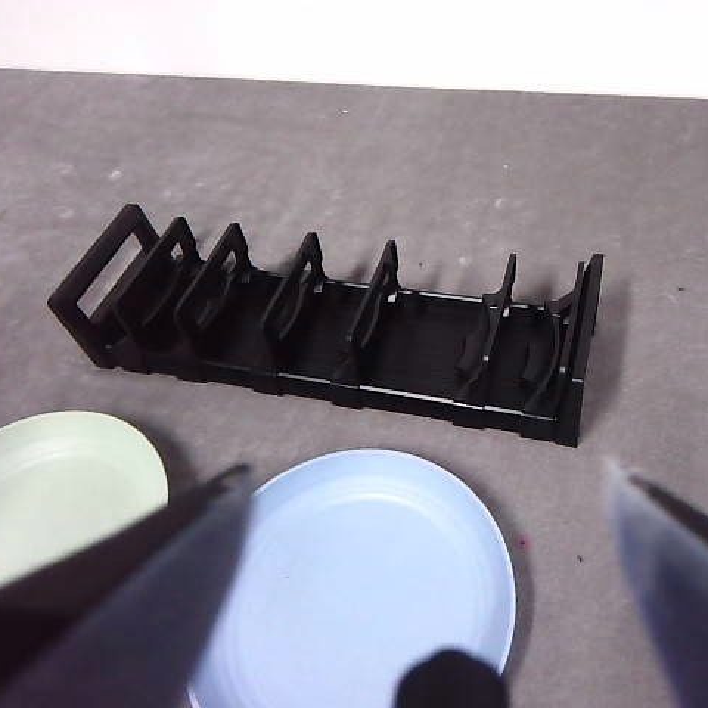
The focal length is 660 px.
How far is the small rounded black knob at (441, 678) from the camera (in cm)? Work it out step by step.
Physical size ≈ 6.0 cm
Endpoints: (401, 678), (505, 678)
Size in the image = 505 - 401 = 104 px
Distance = focal length × physical size / size in the image = 660 × 6.0 / 104 = 38.1 cm
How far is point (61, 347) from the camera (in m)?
0.579
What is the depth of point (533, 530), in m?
0.442
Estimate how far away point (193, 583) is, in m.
0.095
